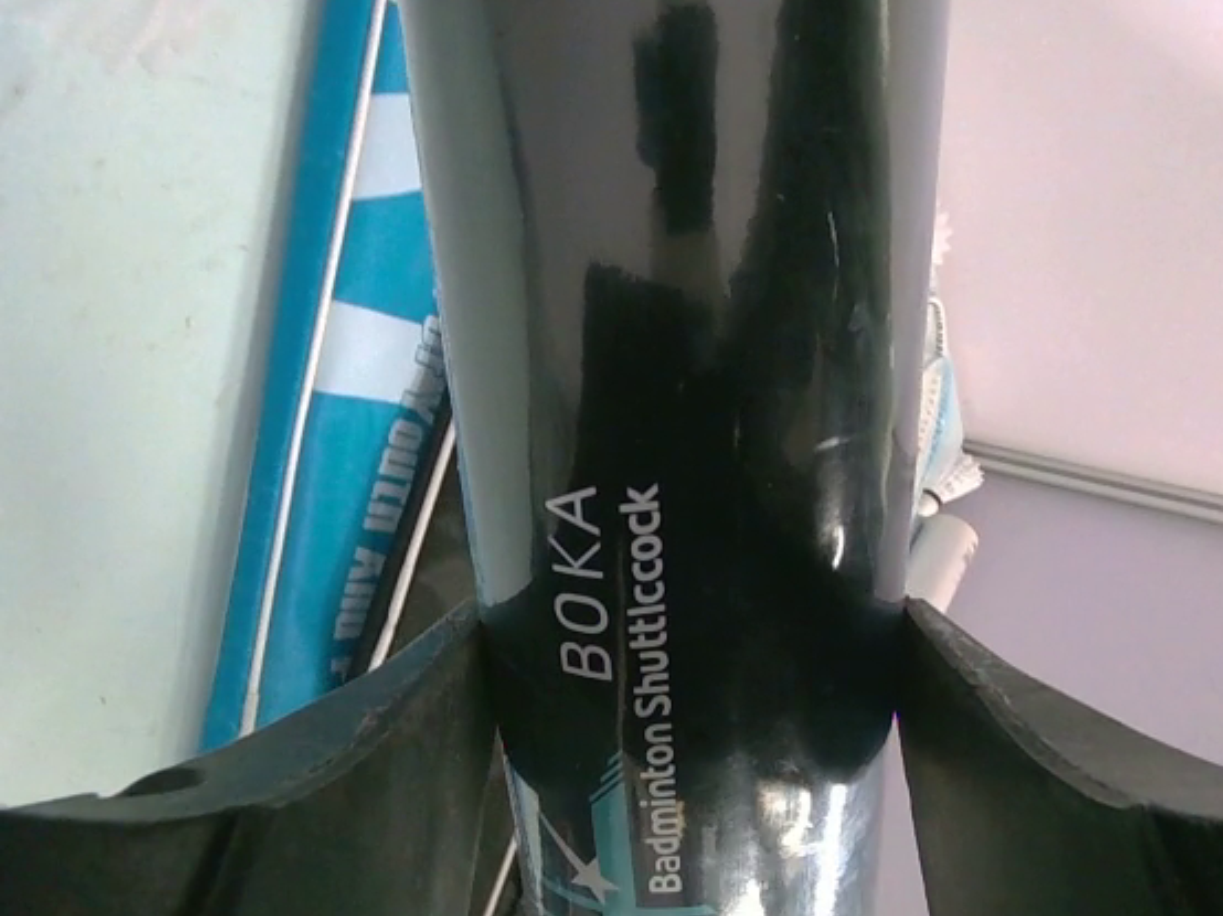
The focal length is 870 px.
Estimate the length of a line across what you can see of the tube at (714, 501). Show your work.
Actual size ≈ 6.1 cm
Edge pixels: (469, 501), (910, 501)
Apparent size = 910 - 469 = 441 px
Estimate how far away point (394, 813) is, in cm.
8.8
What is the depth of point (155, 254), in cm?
22.2
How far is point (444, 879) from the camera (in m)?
0.105
